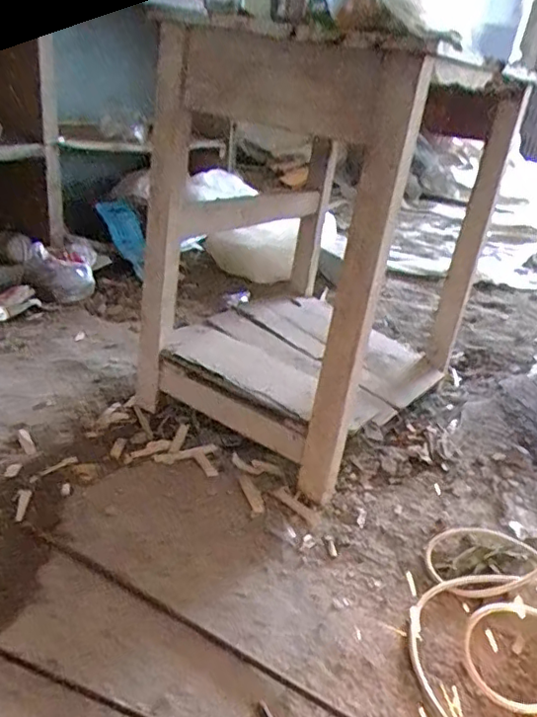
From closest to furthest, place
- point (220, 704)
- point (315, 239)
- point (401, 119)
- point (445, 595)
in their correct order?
point (220, 704) → point (401, 119) → point (445, 595) → point (315, 239)

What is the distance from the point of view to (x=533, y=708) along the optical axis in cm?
72.8

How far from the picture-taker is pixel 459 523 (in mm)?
1009

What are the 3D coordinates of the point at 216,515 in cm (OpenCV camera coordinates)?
(-8.5, 25.7, 98.6)

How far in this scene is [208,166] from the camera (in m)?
2.167

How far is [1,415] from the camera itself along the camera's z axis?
118.0 cm

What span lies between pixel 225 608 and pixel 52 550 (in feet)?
0.901

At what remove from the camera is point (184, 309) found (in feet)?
5.785

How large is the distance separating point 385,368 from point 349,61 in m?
0.708

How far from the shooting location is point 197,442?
1.147 meters

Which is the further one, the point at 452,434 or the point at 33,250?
the point at 33,250

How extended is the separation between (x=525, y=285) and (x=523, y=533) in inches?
62.59

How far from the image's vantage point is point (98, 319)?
163.2 centimetres

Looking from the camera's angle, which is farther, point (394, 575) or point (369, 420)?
point (369, 420)

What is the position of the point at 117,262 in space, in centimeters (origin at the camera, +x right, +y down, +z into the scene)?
(-45.2, -28.9, 179.5)

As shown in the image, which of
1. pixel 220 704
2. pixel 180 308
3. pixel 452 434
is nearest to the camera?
pixel 220 704

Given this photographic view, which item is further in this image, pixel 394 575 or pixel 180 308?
pixel 180 308

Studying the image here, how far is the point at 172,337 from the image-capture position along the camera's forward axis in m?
1.256

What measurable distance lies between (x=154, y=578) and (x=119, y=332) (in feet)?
2.719

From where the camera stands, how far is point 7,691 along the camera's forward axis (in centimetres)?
68.3

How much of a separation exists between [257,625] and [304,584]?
0.332 feet

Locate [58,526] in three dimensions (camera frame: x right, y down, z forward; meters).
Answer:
(-0.323, 0.259, 0.924)

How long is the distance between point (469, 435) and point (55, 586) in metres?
0.865
